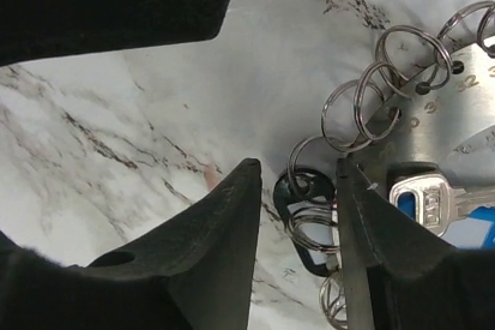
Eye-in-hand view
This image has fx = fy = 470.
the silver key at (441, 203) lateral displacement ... 47 millimeters to the right
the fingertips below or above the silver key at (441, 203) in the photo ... above
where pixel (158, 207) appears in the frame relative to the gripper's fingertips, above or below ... below
